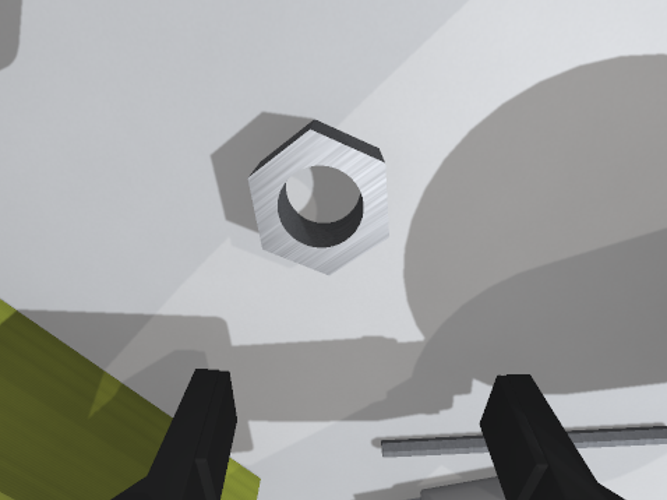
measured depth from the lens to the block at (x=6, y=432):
8.7 centimeters
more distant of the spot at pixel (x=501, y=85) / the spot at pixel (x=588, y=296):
the spot at pixel (x=588, y=296)
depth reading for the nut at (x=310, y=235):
8.7 centimeters
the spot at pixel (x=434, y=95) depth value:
8.2 centimeters
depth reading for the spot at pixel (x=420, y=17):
7.7 centimeters
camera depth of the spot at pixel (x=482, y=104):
8.3 centimeters
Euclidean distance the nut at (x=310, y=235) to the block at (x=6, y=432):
8.0 centimeters
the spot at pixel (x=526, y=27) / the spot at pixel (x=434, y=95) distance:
2.0 centimeters
